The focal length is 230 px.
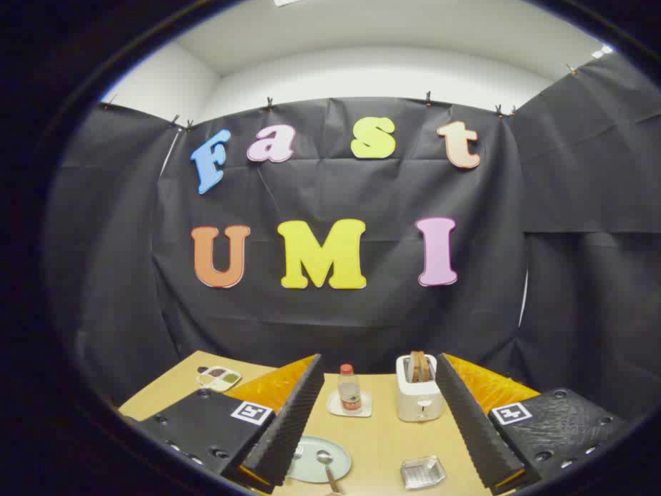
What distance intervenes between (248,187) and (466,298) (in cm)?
110.7

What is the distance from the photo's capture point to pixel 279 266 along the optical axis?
0.95 metres

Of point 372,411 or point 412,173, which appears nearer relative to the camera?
point 372,411

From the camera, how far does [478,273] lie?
0.80 metres

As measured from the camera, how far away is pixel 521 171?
737mm

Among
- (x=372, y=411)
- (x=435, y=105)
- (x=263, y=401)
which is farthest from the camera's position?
(x=435, y=105)

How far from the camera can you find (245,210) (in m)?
0.98

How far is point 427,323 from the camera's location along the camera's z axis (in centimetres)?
83.4

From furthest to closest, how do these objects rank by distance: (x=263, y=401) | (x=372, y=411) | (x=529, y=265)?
(x=529, y=265) → (x=372, y=411) → (x=263, y=401)

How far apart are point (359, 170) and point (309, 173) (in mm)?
215

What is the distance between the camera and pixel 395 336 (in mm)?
847

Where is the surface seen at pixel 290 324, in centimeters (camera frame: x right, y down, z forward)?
(-18.4, 36.3, 92.4)

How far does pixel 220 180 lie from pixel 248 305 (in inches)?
27.11

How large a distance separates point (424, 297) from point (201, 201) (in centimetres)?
116.1

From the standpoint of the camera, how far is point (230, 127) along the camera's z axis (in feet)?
3.35

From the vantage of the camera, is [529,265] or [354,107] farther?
[354,107]

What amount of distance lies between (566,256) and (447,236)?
0.51 meters

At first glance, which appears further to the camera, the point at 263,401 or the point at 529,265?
the point at 529,265

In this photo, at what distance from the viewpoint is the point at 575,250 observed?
44.5cm

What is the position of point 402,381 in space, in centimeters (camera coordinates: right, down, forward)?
(16.7, 40.2, 48.4)

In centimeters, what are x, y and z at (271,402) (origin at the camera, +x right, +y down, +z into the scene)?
(-3.3, 8.0, 8.1)

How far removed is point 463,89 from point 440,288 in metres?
1.30

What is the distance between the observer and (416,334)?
836 mm
